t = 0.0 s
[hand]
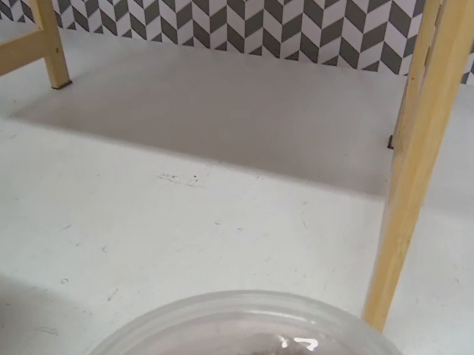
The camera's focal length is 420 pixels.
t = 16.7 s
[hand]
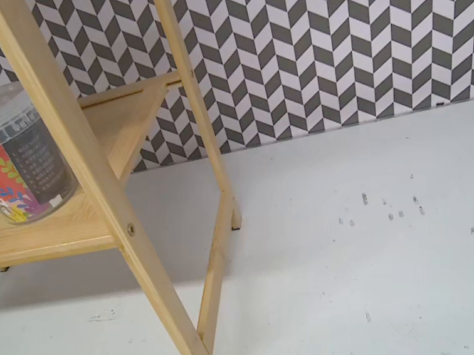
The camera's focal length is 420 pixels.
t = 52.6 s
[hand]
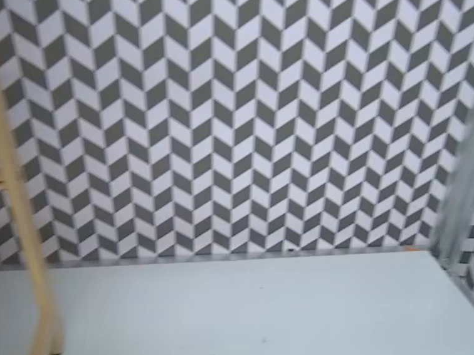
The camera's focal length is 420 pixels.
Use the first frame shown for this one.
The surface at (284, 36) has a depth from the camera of 55.3 cm.
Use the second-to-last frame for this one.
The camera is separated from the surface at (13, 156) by 25.2 cm.
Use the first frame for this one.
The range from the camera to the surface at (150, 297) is 20.9 cm.
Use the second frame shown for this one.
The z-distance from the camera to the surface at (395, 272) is 38.1 cm.
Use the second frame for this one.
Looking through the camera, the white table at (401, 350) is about 31.8 cm away.
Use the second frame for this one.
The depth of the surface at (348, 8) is 57.8 cm.
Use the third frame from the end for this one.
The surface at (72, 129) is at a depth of 36.3 cm.
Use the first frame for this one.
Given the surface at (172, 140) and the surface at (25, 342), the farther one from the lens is the surface at (172, 140).
